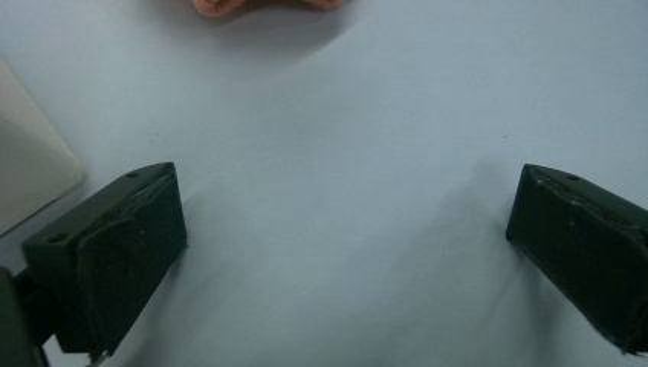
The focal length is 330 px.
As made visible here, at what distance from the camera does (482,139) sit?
4.40 inches

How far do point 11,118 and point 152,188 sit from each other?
0.221 feet

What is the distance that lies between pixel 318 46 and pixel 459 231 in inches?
3.27

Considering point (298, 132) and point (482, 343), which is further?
point (298, 132)

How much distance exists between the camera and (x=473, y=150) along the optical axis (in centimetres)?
11.0

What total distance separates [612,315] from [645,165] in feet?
0.263

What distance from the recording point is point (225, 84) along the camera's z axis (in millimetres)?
117

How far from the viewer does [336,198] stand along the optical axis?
10.2 cm

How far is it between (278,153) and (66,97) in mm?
76

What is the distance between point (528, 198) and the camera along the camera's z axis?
79mm

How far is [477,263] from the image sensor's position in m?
0.095

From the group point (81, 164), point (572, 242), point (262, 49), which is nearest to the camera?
point (572, 242)

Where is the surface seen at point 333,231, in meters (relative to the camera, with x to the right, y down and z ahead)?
(0.003, 0.014, 0.097)

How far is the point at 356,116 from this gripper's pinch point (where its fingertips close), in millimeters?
25

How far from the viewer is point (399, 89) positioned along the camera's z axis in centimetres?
11.9

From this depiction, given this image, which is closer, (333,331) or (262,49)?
(333,331)

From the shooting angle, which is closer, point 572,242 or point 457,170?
point 572,242

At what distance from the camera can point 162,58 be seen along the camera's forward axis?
0.395ft

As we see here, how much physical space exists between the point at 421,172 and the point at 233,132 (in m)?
0.063

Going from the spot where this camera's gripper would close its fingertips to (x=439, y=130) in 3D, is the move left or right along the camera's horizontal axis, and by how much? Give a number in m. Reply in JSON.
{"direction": "right", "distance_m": 0.029}

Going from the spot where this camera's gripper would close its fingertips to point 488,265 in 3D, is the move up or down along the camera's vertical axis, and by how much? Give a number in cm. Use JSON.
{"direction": "down", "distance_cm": 2.2}

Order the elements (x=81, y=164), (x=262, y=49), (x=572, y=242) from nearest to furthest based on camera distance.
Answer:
(x=572, y=242)
(x=81, y=164)
(x=262, y=49)

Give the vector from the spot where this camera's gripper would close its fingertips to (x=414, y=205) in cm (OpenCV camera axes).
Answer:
(1.8, 0.5, -1.0)

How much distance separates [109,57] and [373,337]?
130 mm

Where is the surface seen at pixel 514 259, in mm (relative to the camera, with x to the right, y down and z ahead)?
(55, 22, 96)

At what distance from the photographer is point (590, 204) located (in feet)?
0.212

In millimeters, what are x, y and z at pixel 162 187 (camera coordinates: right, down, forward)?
(-36, 1, 73)
